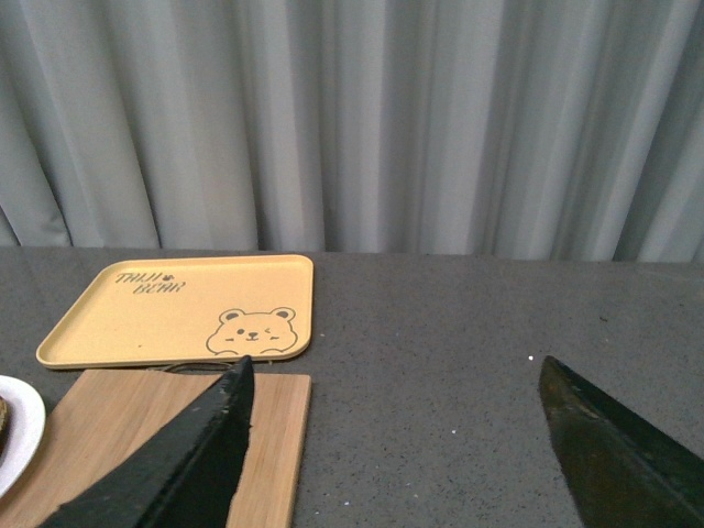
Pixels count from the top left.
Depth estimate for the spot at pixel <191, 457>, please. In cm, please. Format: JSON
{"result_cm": 6.9}
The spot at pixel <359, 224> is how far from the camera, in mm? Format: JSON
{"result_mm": 723}
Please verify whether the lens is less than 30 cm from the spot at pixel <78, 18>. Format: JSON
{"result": false}
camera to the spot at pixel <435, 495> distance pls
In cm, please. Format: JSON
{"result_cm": 35.1}
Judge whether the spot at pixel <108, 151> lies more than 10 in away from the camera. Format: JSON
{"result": true}
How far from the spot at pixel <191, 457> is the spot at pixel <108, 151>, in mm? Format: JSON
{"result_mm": 681}
